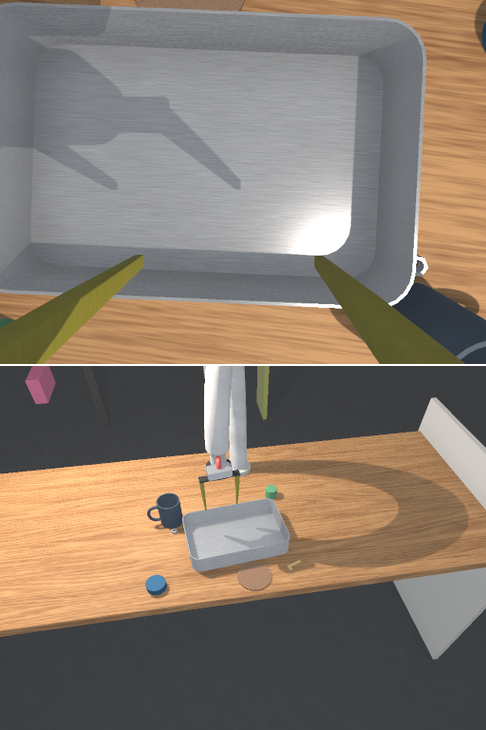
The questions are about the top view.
The lateral shift required before the jaws line up with the mug at column 445, row 322 is 13.9 cm right.
In the gripper's forward direction, the gap from the tips to the mug at column 445, row 322 measures 2.9 cm.
To bring the jaws onto the mug at column 445, row 322 vertically in the wrist view, the gripper should travel 4.9 cm down.
